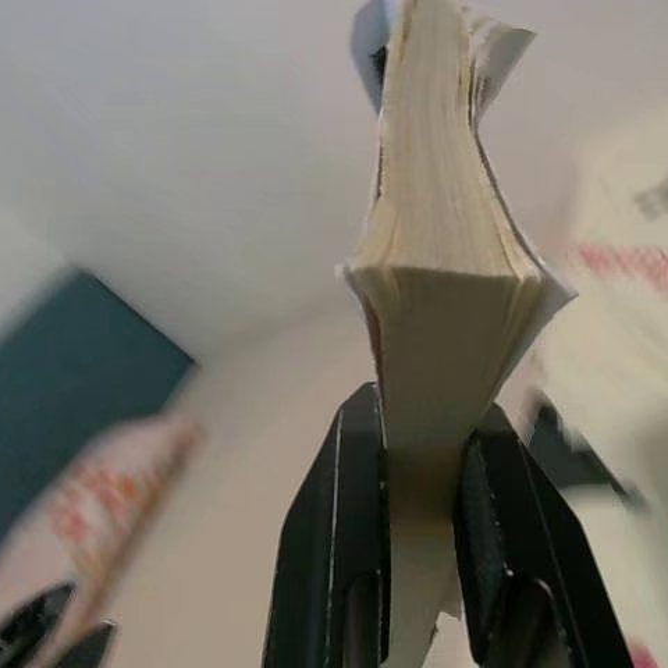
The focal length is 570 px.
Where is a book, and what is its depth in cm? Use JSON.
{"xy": [455, 291], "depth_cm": 6.8}
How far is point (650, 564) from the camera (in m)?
0.376
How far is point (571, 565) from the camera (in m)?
0.066
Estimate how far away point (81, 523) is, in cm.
105.3
